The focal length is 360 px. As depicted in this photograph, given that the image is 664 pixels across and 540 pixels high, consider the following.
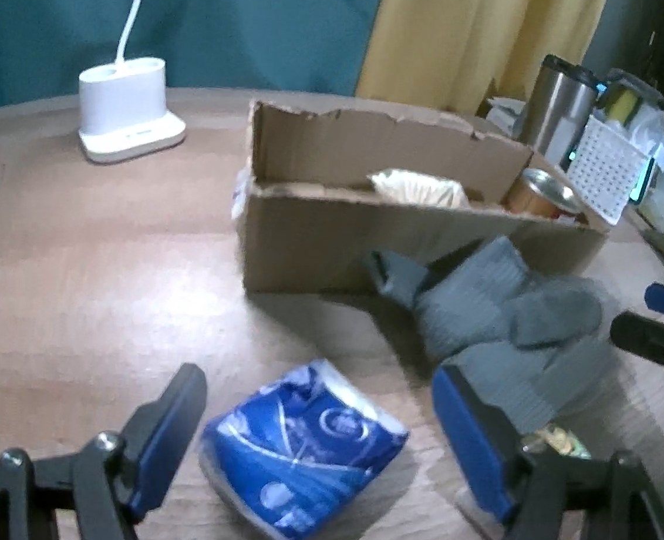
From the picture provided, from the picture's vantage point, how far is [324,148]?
0.852ft

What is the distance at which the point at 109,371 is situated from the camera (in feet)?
0.465

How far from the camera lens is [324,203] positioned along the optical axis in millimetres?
156

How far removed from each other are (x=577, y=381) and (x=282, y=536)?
14.8 cm

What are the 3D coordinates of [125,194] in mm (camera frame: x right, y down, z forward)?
(-157, -59, 239)

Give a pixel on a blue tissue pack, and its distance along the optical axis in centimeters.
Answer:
(304, 448), 12.1 centimeters

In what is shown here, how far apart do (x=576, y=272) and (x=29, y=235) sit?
1.354 feet

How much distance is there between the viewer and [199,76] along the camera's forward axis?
0.439 m

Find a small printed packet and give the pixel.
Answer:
[554, 436]

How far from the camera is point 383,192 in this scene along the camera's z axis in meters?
0.260

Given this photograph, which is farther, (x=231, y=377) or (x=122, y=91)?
(x=122, y=91)

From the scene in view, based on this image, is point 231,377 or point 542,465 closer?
point 542,465

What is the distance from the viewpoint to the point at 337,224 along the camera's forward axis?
16.6 cm

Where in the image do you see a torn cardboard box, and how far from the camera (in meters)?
(319, 245), 0.176 meters

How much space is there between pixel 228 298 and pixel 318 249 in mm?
57

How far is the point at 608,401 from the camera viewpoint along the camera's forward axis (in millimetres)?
180

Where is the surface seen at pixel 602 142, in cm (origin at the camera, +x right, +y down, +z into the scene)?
(34.4, -16.3, 34.0)

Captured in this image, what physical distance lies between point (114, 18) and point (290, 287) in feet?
1.503

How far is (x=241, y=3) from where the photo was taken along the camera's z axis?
368 mm

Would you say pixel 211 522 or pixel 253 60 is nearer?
pixel 211 522
